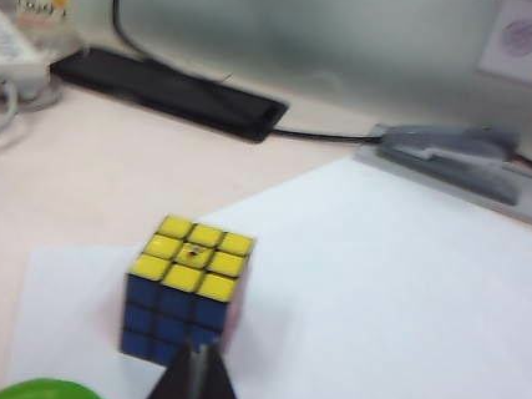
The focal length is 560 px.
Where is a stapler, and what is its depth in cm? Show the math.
Position in the image: (462, 162)
Opposite edges: (449, 192), (472, 128)
Apparent size = sqrt((472 - 449)^2 + (192 - 128)^2) = 68 px
True size: about 6.5 cm
Depth = focal length * true size / apparent size = 560 * 6.5 / 68 = 53.5 cm
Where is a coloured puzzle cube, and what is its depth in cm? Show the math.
Position in the image: (186, 281)
Opposite edges: (163, 364), (202, 225)
Apparent size = sqrt((202 - 163)^2 + (364 - 225)^2) = 144 px
True size: about 7.8 cm
Depth = focal length * true size / apparent size = 560 * 7.8 / 144 = 30.3 cm
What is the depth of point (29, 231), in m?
0.396
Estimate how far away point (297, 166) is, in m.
0.529
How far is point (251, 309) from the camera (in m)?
0.362
